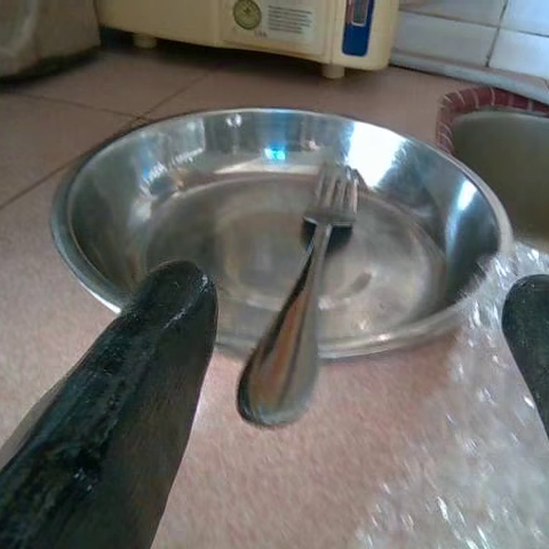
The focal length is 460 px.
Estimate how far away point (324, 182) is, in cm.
22.4
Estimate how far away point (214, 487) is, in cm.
12.0
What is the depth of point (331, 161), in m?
0.231
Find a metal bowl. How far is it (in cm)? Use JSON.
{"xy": [209, 189], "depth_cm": 21.6}
